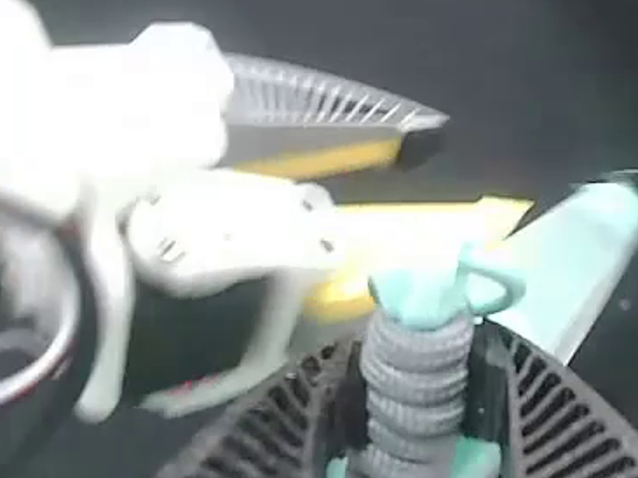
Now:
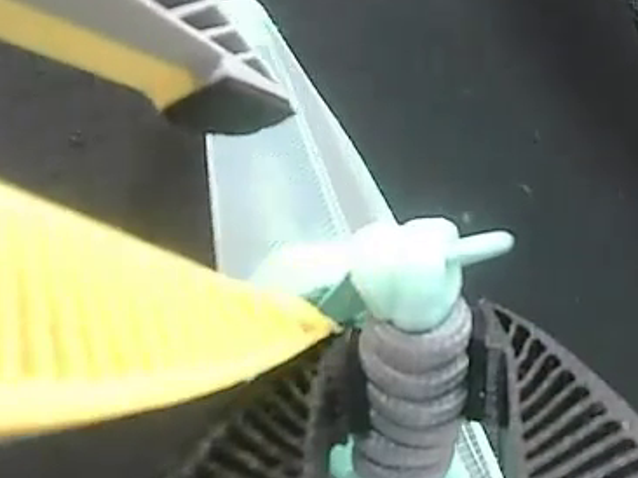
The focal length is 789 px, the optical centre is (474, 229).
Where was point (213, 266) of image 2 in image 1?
hidden
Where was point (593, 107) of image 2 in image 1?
out of view
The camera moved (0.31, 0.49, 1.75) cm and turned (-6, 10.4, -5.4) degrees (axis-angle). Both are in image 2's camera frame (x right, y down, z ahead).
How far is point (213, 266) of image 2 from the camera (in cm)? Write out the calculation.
Same point in image 1: hidden, so can't triangulate
Depth by eye ≈ 31.2 cm
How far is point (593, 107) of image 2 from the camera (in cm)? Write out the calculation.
Same point in image 1: out of view, so can't triangulate
Depth by eye ≈ 46.3 cm
